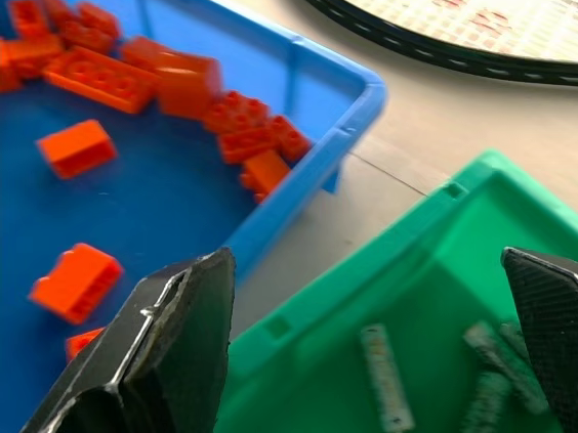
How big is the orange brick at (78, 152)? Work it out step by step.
Actual size ≈ 2.5 cm
Edges: (68, 128), (86, 170)
Size in the image = √((86 - 68)² + (170 - 128)²) = 46 px
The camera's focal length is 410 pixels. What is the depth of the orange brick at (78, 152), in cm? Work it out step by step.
Depth = focal length · actual size / size in the image = 410 · 2.5 / 46 = 22.3 cm
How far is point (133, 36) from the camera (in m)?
0.265
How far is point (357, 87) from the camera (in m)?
0.213
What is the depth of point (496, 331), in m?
0.207
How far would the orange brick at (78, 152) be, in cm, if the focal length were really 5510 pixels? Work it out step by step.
Depth = focal length · actual size / size in the image = 5510 · 2.5 / 46 = 299.5 cm
